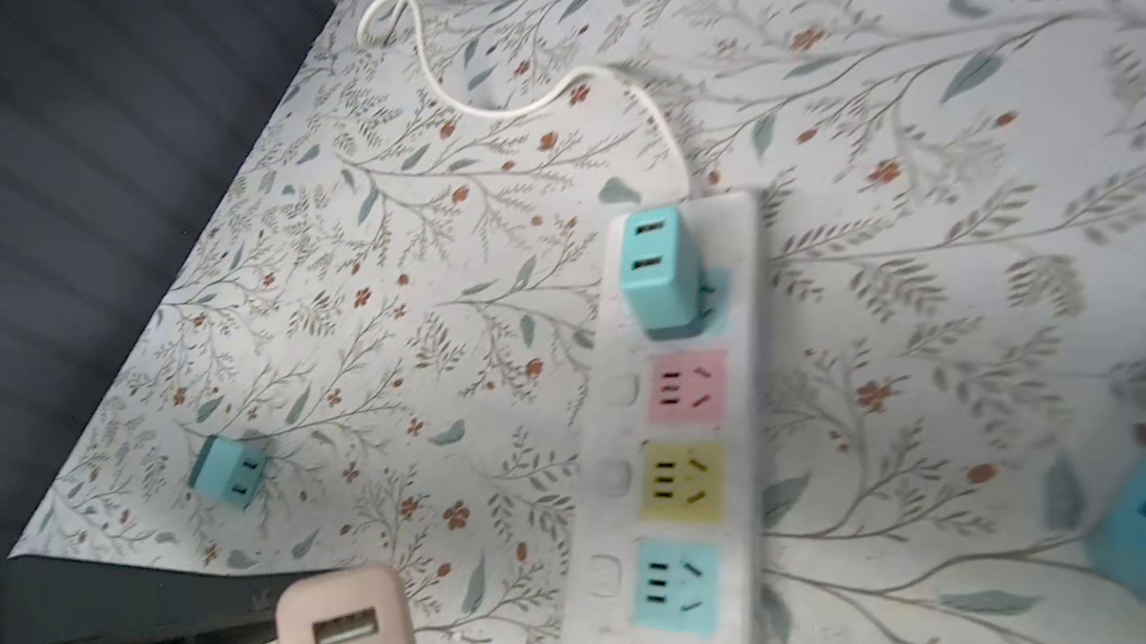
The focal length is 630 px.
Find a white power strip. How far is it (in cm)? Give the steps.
Pixel: (659, 591)
Edge pixels: (572, 556), (756, 576)
Size in pixels = √((756 − 572)² + (576 − 556)²) = 185 px
True size ≈ 7.6 cm
Distance = focal length × true size / size in pixels = 630 × 7.6 / 185 = 25.9 cm
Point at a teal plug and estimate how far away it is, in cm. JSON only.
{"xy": [659, 255], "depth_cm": 26.9}
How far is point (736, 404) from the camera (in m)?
0.275
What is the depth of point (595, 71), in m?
0.407
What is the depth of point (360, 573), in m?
0.129
